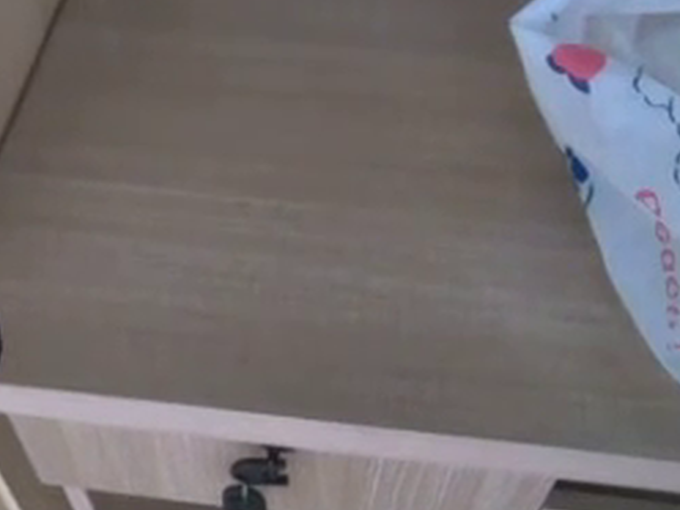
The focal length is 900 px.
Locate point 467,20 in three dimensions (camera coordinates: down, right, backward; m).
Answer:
(-0.147, 0.080, -0.606)

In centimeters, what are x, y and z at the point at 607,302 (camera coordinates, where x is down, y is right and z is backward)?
(2.6, 13.3, -46.5)

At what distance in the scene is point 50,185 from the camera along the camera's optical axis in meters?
0.488

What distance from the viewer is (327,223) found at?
0.484 meters

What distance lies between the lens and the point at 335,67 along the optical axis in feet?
1.863

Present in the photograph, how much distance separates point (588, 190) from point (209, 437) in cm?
22.2

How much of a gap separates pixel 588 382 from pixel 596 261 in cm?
7.6

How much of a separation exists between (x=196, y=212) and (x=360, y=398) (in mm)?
141

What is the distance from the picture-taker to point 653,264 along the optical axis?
16.18 inches

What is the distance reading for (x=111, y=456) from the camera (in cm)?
48.7

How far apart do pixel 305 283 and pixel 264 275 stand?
0.021 metres

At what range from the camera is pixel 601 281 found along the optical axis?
473 millimetres

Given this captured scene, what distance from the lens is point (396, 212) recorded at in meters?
0.494

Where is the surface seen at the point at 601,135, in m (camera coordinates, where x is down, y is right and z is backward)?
(-0.052, 0.116, -0.424)

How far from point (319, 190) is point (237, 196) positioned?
4.5cm

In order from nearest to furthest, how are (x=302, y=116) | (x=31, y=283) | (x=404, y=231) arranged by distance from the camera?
(x=31, y=283) → (x=404, y=231) → (x=302, y=116)

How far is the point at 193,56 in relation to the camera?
0.564 metres

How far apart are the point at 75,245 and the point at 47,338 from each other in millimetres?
60

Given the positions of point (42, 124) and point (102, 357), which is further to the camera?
point (42, 124)

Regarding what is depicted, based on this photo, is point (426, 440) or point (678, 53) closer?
point (426, 440)

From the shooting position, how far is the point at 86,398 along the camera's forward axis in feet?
1.339

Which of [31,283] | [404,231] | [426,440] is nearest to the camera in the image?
[426,440]

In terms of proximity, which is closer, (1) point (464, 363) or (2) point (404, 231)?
(1) point (464, 363)
